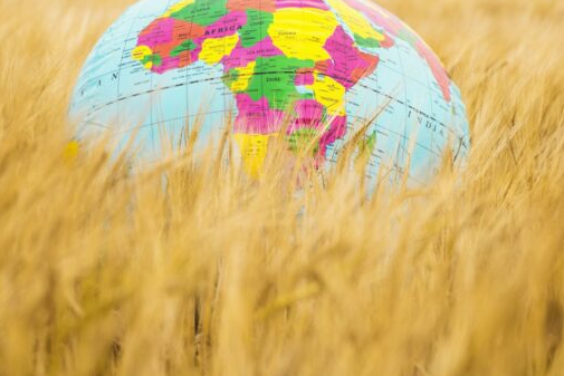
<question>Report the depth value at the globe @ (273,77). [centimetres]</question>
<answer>Its depth is about 76.2 cm.</answer>
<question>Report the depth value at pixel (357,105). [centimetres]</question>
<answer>Its depth is about 76.5 cm.</answer>
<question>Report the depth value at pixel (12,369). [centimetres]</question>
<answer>Its depth is about 44.3 cm.</answer>
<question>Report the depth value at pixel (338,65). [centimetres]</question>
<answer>Its depth is about 78.4 cm.</answer>
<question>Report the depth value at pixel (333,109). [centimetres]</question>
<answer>Its depth is about 75.2 cm.</answer>
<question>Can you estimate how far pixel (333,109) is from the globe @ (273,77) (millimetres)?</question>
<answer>About 65 mm apart.</answer>
